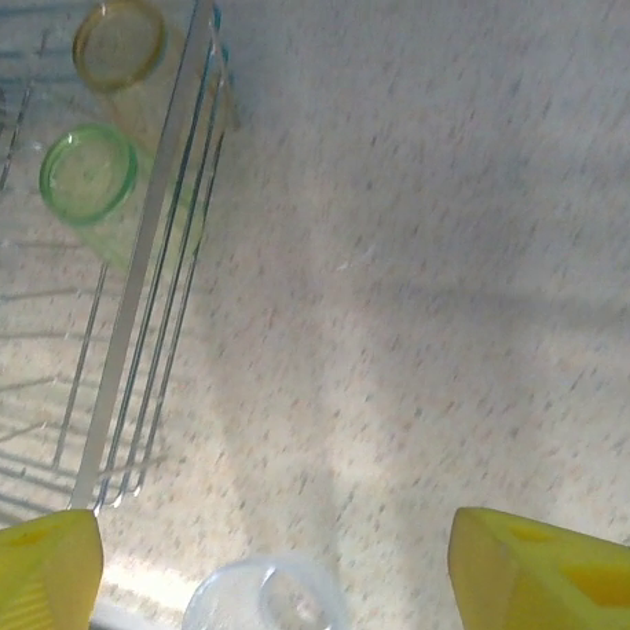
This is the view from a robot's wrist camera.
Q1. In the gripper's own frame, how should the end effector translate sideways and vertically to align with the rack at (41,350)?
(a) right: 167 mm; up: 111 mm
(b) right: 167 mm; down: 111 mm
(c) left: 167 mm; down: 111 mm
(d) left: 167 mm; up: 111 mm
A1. (c) left: 167 mm; down: 111 mm

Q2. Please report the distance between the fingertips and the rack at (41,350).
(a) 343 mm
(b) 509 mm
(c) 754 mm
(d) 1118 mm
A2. (a) 343 mm

